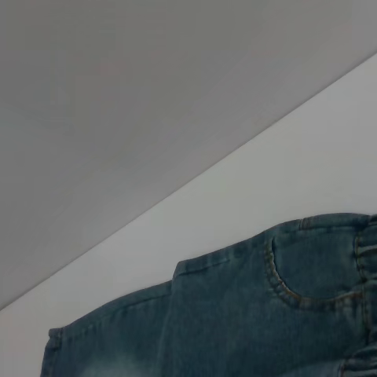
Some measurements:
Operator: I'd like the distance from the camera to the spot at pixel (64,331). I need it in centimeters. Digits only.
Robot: 60.1
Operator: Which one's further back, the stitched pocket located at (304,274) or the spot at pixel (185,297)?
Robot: spot at pixel (185,297)
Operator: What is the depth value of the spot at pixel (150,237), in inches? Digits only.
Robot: 22.5
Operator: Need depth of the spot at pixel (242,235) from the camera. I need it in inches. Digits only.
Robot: 17.6
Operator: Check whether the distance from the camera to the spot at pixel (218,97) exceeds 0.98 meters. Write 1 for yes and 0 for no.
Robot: 0
